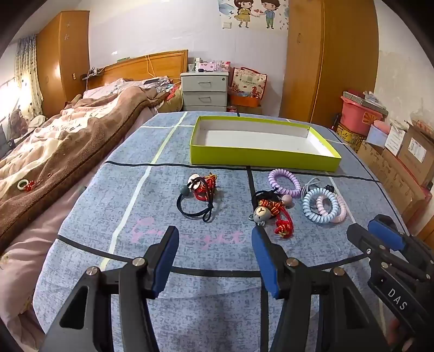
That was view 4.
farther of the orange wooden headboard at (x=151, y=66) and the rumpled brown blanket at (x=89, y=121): The orange wooden headboard
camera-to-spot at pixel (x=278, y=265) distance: 7.4 centimetres
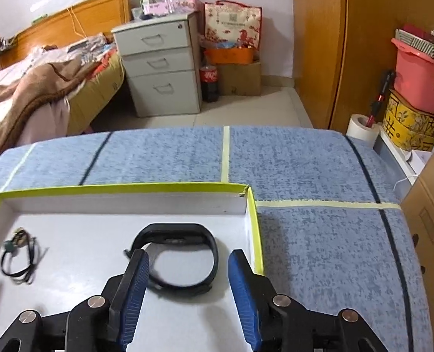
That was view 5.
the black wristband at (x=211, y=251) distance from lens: 16.8 centimetres
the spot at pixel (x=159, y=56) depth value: 107.9 centimetres
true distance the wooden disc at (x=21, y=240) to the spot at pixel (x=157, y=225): 15.4 centimetres
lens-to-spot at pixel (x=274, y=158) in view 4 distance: 24.7 centimetres
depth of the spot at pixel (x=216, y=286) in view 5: 14.9 centimetres
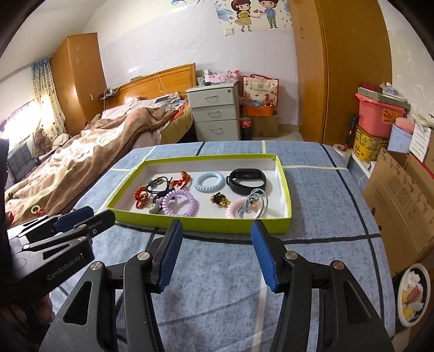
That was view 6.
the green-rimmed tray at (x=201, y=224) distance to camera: 20.4 centimetres
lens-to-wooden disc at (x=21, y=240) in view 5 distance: 17.0 centimetres
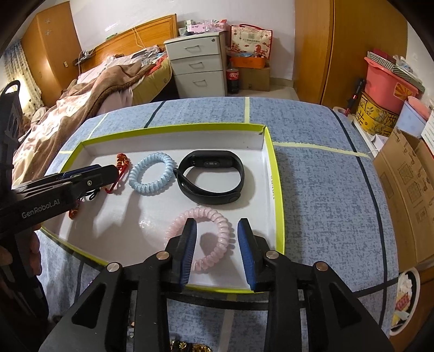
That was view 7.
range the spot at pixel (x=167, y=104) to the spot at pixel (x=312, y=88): 98.3 centimetres
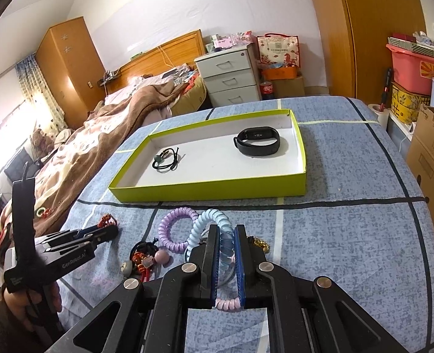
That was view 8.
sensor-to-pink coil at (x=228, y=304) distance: 12.3 centimetres
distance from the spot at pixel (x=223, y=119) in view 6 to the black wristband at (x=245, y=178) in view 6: 116.2 centimetres
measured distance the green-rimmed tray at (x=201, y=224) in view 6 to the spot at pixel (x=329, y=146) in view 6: 36.5 centimetres
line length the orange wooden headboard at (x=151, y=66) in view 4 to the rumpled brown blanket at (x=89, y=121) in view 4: 123.3 centimetres
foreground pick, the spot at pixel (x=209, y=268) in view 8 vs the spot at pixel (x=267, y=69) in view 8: The spot at pixel (x=209, y=268) in view 8
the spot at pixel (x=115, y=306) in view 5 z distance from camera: 6.8 centimetres
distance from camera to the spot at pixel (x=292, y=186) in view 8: 17.6 centimetres
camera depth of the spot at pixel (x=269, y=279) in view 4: 7.3 centimetres
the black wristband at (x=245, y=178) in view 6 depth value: 28.8 centimetres
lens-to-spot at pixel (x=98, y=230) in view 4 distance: 15.8 centimetres
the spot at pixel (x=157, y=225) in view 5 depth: 16.5 centimetres
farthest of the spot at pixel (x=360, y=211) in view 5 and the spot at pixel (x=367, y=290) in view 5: The spot at pixel (x=360, y=211) in view 5
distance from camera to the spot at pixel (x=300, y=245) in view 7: 11.7 centimetres
